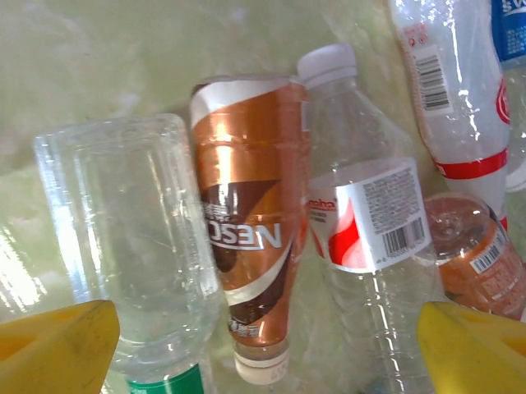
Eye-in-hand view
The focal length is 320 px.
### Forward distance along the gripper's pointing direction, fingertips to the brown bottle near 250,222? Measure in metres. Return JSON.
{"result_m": 0.052}

